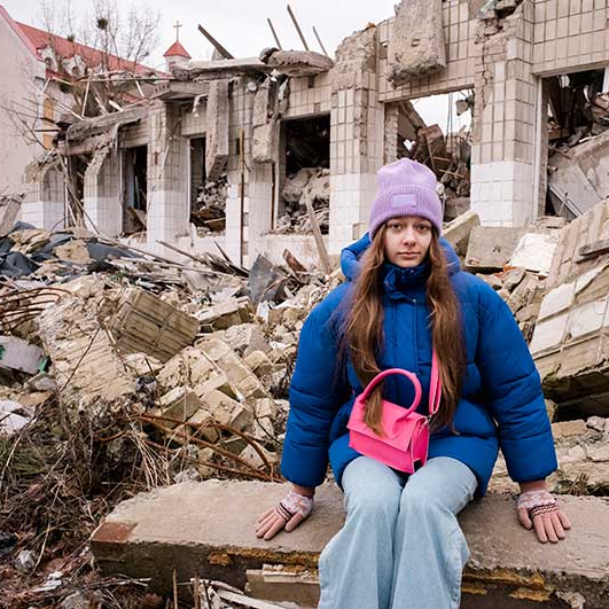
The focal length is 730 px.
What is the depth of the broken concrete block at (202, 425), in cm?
484.8
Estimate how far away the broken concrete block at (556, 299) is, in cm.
525.8
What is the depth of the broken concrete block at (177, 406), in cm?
491.0
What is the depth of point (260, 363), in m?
6.664
